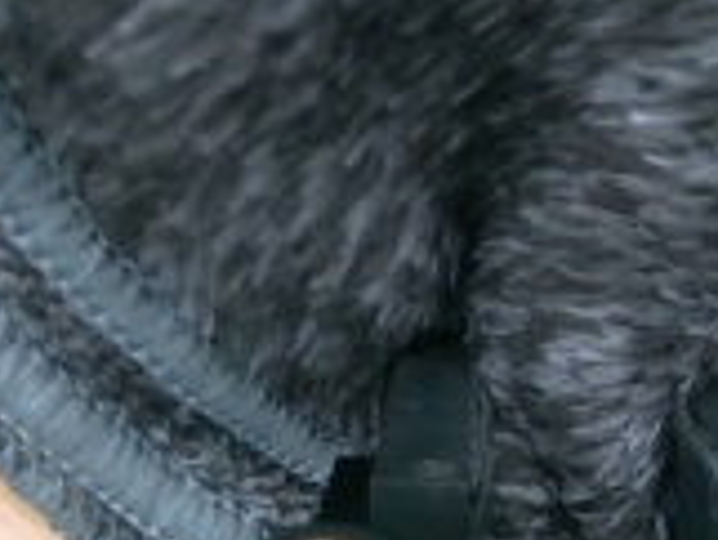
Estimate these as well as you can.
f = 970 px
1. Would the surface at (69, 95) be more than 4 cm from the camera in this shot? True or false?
True
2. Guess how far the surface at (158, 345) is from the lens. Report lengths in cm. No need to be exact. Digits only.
9
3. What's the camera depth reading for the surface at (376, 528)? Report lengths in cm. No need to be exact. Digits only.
7
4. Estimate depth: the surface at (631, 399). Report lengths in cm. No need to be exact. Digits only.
8
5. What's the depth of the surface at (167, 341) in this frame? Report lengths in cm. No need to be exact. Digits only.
9
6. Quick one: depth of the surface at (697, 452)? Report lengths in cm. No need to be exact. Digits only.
8
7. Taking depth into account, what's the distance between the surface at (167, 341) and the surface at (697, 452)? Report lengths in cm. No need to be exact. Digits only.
5
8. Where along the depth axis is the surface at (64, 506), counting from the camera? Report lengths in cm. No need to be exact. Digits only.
9
